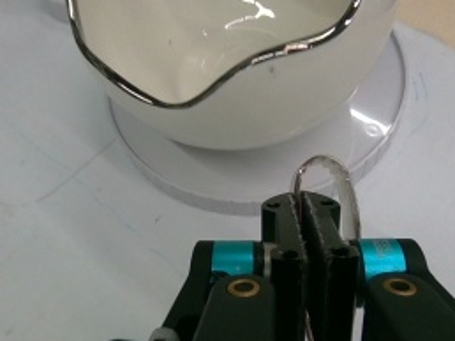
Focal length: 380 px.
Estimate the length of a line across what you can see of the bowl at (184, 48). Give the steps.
Actual span ≈ 10.3 cm
Opposite edges: (96, 75), (365, 75)
Span in the image = 365 - 96 = 269 px
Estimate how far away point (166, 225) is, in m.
0.193
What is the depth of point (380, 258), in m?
0.083
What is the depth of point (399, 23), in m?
0.247
